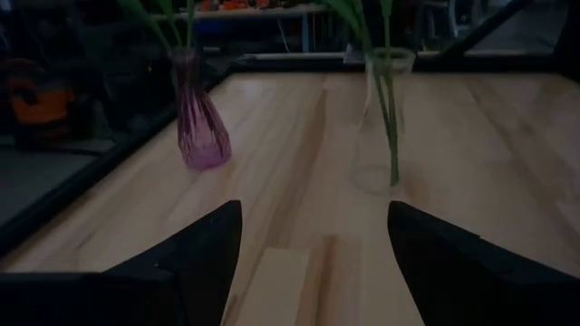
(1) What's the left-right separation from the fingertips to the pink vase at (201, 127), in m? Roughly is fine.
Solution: Taken left-right from the claw, the pink vase at (201, 127) is located 0.13 m left.
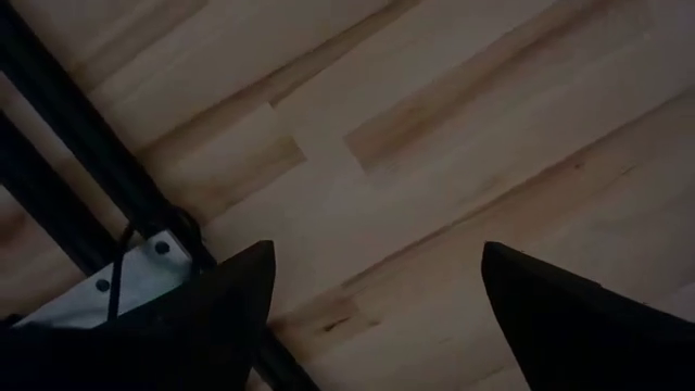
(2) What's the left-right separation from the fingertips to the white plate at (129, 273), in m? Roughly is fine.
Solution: Taken left-right from the claw, the white plate at (129, 273) is located 0.17 m left.
